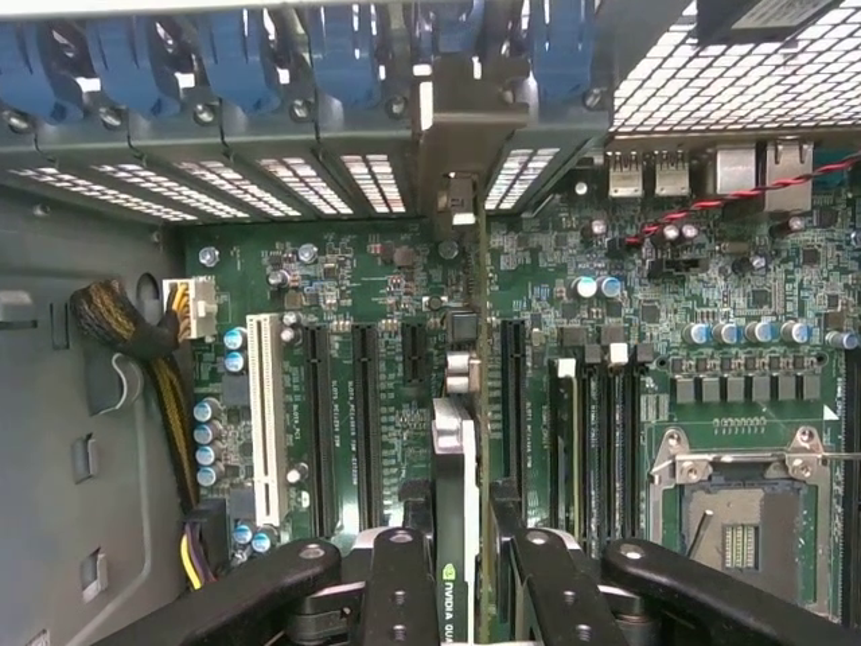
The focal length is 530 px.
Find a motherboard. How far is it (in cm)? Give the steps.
Pixel: (667, 373)
Opposite edges: (195, 378), (846, 399)
Size in pixels = √((846 - 195)² + (399 - 378)²) = 651 px
Physical size ≈ 27.3 cm
Distance from the camera = focal length · physical size / size in pixels = 530 · 27.3 / 651 = 22.2 cm
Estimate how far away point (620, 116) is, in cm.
16.4
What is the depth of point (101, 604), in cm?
17.2
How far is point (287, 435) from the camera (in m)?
0.22
